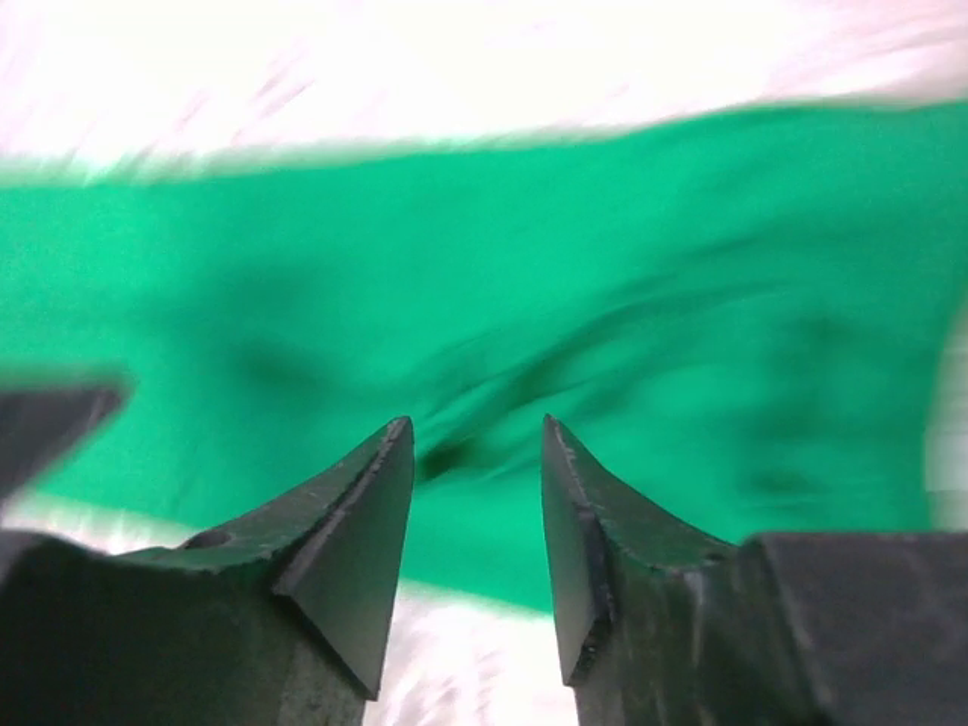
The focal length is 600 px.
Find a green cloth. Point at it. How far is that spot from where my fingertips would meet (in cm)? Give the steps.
Where the fingertips would meet: at (475, 433), depth ≈ 14.9 cm
Green cloth: at (723, 291), depth ≈ 22.0 cm
Ahead = object depth - fingertip depth = 22.0 - 14.9 = 7.1 cm
Right of the fingertips ≈ 9.0 cm
Down from the fingertips ≈ -4.4 cm
Total distance = √(ahead² + right² + down²) = √(7.1² + 9.0² + (-4.4)²) = 12.3 cm
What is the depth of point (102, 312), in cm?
37.4
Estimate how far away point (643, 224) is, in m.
0.221
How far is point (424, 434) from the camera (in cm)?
28.6
